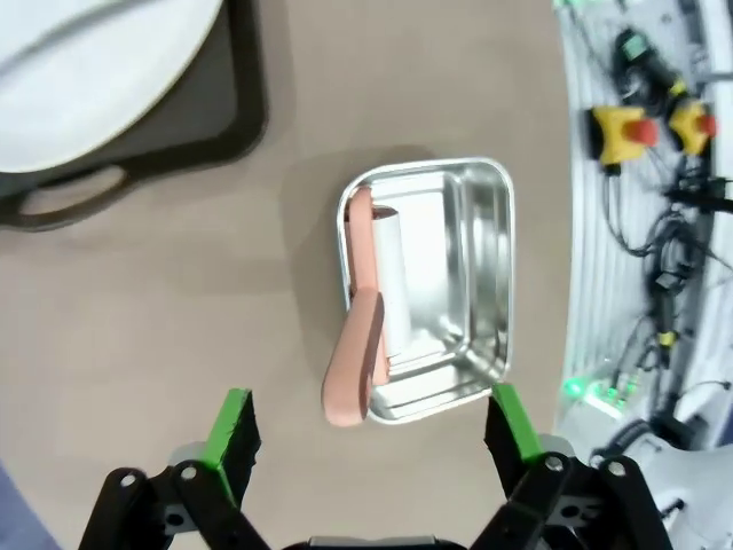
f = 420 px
Input: How far from the camera would you say pixel <694, 68> is? No need to be exact. Tell me briefly.
Output: About 0.57m.
Input: How far from the camera would you say pixel <61, 356> is? No need to be exact. Tell me briefly.
Output: About 0.26m.
Input: How far from the camera would you say pixel <433, 377> is? No need to be exact. Tell me briefly.
Output: About 0.34m.
Input: How far from the camera would you say pixel <325, 470> is? No need to be exact. Tell me briefly.
Output: About 0.36m.
